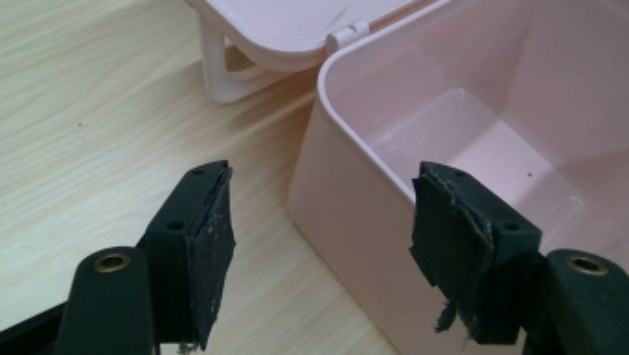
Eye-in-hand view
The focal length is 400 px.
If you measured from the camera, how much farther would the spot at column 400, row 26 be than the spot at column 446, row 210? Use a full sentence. The difference in camera distance, the spot at column 400, row 26 minus the spot at column 446, row 210, is 10.1 centimetres.
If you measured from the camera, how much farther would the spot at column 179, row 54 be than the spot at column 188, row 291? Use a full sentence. The difference in camera distance, the spot at column 179, row 54 minus the spot at column 188, row 291, is 24.3 centimetres.
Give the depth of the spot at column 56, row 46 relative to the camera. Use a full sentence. The spot at column 56, row 46 appears at a camera distance of 29.4 centimetres.
